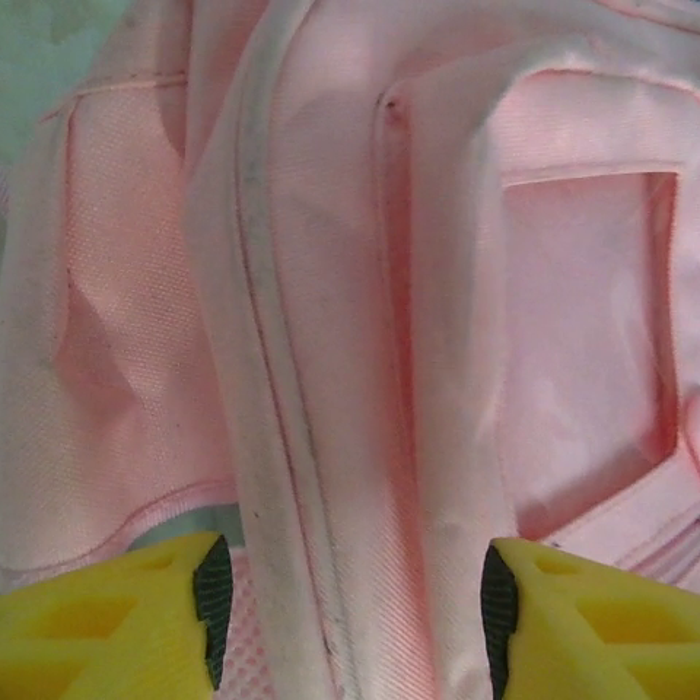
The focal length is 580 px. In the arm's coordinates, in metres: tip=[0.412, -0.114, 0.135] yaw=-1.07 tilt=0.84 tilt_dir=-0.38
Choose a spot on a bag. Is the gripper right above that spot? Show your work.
Bag: at (376, 292)
Going straight down, the gripper lands at: (321, 550)
Gap right in the image ≈ 0.012 m
Gap up in the image ≈ 0.047 m
Image right, in the arm's axes = (cos(yaw), sin(yaw)) = (cos(-1.07), sin(-1.07)) = (0.480, -0.877)
Image up, in the arm's axes = (-sin(yaw), cos(yaw)) = (0.877, 0.480)
Move = gap right * image right + gap up * image up = 0.012 * (0.480, -0.877) + 0.047 * (0.877, 0.480) = (0.047, 0.012) m
Goal = tip + move = (0.412, -0.114) + (0.047, 0.012) = (0.459, -0.102) m
Distance to move = sqrt(0.047^2 + 0.012^2) = 0.049 m
Lined up (within 0.02 m)? 0.049 >= 0.02, so no
